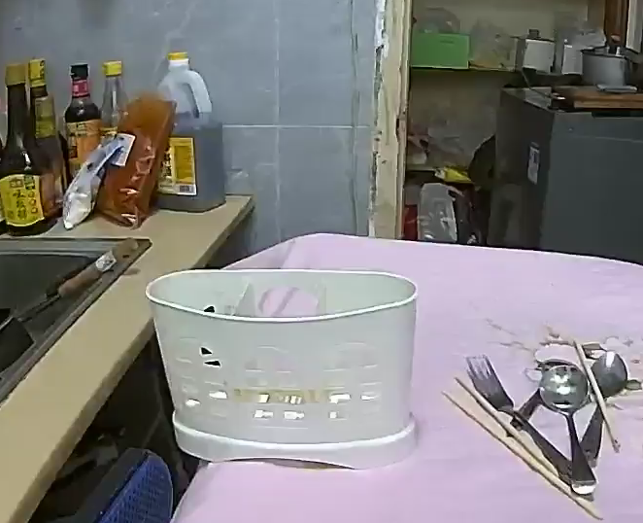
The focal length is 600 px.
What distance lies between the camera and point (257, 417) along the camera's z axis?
410 millimetres

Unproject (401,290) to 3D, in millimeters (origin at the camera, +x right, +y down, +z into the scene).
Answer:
(55, 20, 410)

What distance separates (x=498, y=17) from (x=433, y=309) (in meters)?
1.831

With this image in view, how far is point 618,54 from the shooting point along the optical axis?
143.2 cm

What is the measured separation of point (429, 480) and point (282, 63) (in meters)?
0.734

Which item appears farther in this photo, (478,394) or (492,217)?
(492,217)

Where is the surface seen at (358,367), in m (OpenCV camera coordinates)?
(0.024, 0.070, 0.390)

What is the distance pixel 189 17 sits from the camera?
3.038 ft

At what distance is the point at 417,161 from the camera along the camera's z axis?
2.174m

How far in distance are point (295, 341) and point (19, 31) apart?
3.092 feet

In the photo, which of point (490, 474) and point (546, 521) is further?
point (490, 474)

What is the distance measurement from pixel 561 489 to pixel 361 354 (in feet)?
0.556

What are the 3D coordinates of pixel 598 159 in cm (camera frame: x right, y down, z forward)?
(63.3, -24.2, 126.5)

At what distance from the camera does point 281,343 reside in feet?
1.246

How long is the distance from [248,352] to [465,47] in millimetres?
1859

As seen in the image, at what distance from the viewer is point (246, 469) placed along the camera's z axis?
41.5cm

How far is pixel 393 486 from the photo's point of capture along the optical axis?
1.295ft

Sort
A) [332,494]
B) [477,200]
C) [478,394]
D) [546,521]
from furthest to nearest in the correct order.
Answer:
[477,200]
[478,394]
[332,494]
[546,521]

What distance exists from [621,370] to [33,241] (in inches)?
32.04

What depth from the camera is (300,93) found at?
3.134ft

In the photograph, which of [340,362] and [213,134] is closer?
[340,362]

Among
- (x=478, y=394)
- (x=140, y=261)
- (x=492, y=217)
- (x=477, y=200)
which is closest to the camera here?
(x=478, y=394)

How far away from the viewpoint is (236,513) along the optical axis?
1.222 ft
